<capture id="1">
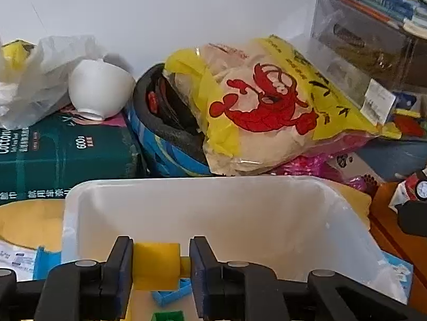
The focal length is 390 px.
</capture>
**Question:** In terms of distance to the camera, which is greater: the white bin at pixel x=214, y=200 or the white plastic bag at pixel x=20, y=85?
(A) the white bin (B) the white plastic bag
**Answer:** B

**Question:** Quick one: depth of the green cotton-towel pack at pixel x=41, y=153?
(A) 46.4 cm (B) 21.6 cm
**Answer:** A

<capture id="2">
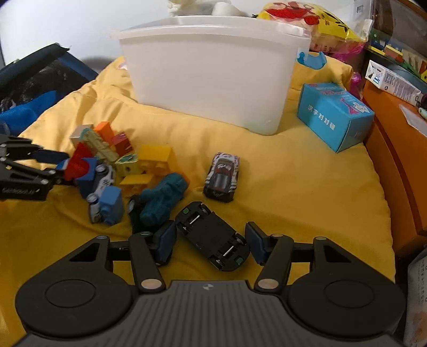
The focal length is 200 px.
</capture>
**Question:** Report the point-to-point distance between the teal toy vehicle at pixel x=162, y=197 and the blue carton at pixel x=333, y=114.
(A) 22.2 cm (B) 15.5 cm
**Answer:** A

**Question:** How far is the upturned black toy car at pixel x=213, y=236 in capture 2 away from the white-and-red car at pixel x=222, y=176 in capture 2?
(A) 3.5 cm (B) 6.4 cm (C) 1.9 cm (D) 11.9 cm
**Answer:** B

